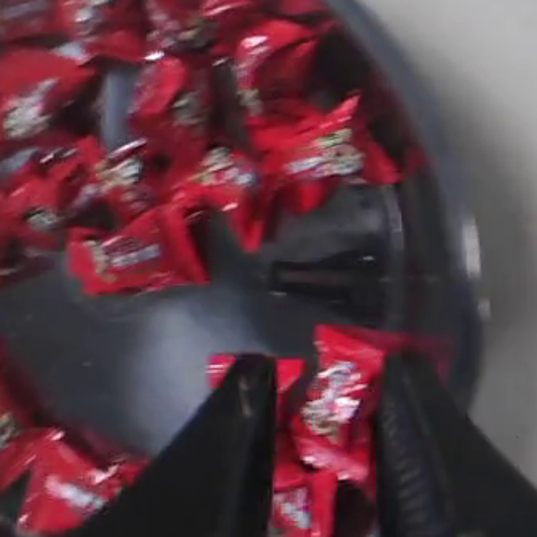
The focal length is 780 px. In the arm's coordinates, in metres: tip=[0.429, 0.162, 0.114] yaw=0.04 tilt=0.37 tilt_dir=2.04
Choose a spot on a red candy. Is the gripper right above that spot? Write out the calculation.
Red candy: pixel (13, 3)
Where the gripper would land: (390, 295)
Gap right in the image ≈ -0.116 m
Gap up in the image ≈ 0.087 m
Image right, in the arm's axes = (cos(yaw), sin(yaw)) = (cos(0.04), sin(0.04)) = (0.999, 0.040)
Image up, in the arm's axes = (-sin(yaw), cos(yaw)) = (-0.040, 0.999)
Move = gap right × image right + gap up × image up = -0.116 × (0.999, 0.040) + 0.087 × (-0.040, 0.999) = (-0.119, 0.082) m
New position = tip + move = (0.429, 0.162) + (-0.119, 0.082) = (0.310, 0.244) m
Length of the move = √((-0.119)² + 0.082²) = 0.145 m
Lined up (within 0.02 m)? 0.145 ≥ 0.02, so no
